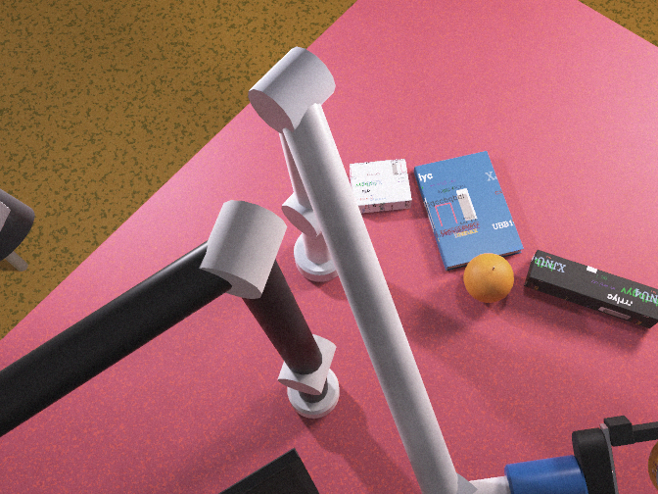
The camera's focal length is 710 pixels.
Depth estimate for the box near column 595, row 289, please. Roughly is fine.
97 centimetres
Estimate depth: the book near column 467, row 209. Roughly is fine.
105 centimetres
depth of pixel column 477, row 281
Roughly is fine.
97 centimetres
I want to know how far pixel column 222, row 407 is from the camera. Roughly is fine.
97 centimetres
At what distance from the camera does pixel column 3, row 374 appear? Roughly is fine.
51 centimetres
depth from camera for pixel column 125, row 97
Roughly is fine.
210 centimetres
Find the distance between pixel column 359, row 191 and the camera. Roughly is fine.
106 centimetres
